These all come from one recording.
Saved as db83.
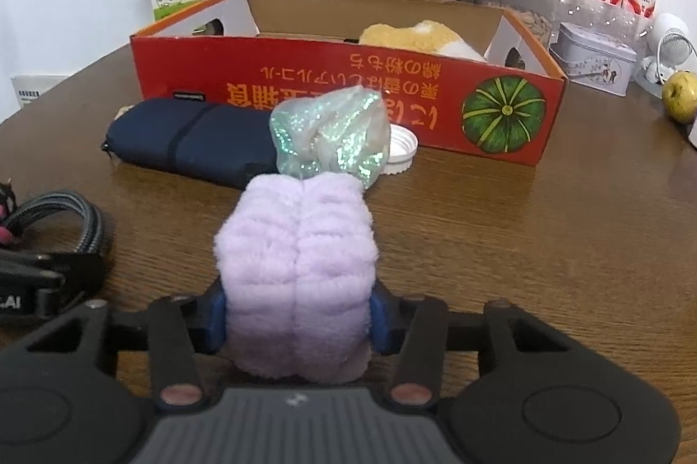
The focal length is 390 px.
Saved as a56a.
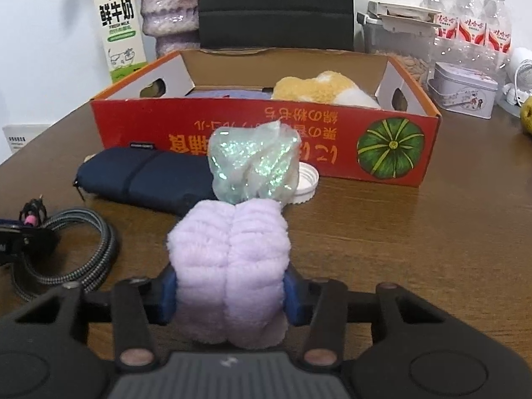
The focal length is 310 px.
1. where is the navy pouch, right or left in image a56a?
left
